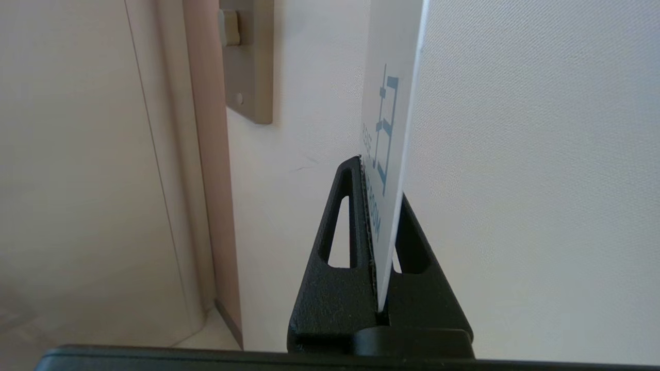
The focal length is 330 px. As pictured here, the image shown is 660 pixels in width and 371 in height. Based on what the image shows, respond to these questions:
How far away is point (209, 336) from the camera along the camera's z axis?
3.320 ft

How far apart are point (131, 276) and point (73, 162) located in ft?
1.04

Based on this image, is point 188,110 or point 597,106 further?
point 188,110

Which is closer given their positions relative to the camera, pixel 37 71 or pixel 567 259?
pixel 567 259

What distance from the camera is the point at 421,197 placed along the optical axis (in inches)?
9.36

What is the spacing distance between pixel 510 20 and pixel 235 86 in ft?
0.92

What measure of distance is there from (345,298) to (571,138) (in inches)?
5.79

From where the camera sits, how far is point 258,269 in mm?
521

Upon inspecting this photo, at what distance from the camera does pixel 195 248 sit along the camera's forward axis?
91.3 centimetres

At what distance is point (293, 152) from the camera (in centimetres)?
34.6

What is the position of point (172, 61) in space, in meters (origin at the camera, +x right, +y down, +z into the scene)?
(-0.325, -0.265, 0.680)

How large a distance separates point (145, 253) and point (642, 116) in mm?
890

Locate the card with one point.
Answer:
(389, 108)

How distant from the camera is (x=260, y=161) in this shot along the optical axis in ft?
1.33

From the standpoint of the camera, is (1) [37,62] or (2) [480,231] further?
(1) [37,62]

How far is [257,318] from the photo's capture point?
1.948 feet

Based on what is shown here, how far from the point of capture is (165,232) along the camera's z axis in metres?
0.80

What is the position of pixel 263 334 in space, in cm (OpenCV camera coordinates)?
(-12.2, 26.5, 60.1)
